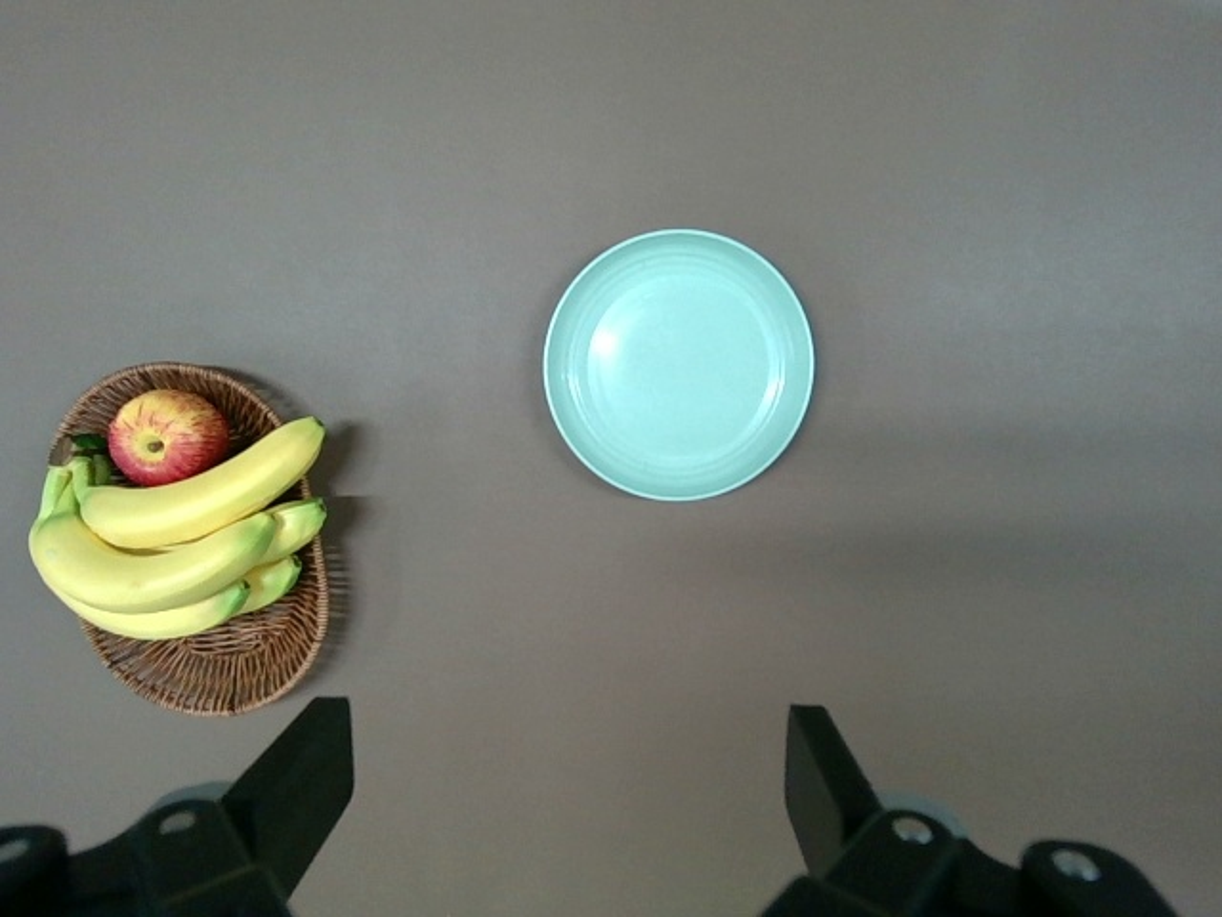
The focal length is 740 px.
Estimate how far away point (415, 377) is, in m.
0.576
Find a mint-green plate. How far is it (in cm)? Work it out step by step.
Pixel: (680, 344)
Edges: (545, 364), (814, 364)
Size in pixels = 814 - 545 = 269 px
Real size ≈ 19.9 cm
Distance = focal length × real size / size in pixels = 740 × 19.9 / 269 = 54.7 cm
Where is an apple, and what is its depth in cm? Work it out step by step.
Pixel: (167, 434)
Edges: (152, 390), (182, 479)
Size in pixels = √((182 - 152)² + (479 - 390)²) = 94 px
Real size ≈ 6.6 cm
Distance = focal length × real size / size in pixels = 740 × 6.6 / 94 = 52.0 cm
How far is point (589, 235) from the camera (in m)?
0.558
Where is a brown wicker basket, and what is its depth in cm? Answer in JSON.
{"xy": [226, 669], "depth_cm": 60.0}
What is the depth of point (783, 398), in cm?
55.5
